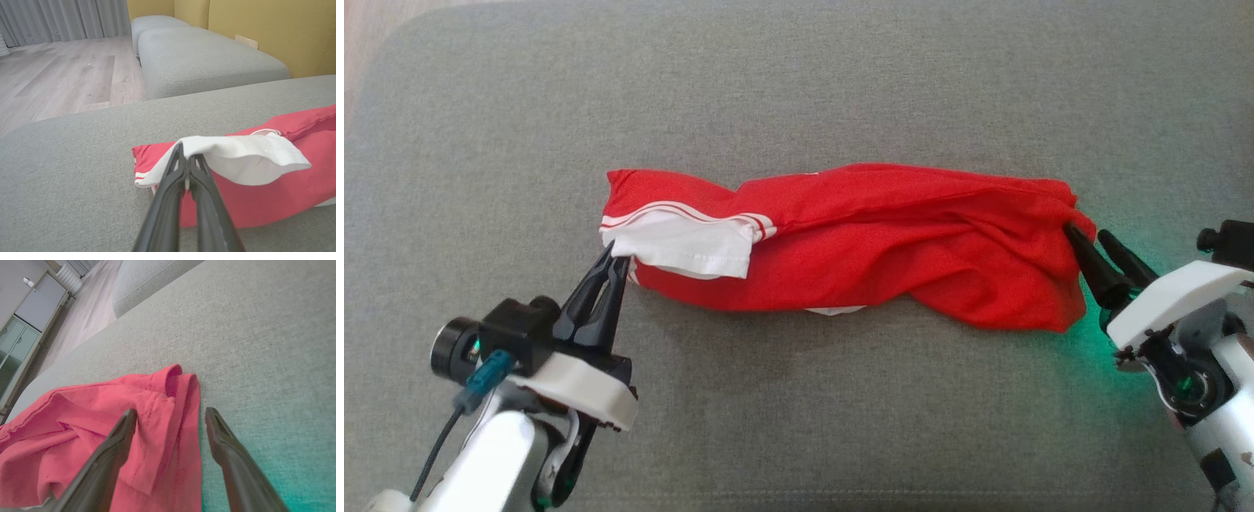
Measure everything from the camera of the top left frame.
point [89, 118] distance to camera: 36 centimetres
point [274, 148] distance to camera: 11 centimetres
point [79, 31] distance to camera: 319 centimetres
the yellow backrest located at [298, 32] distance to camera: 64 centimetres
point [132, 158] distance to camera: 24 centimetres
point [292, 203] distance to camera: 13 centimetres
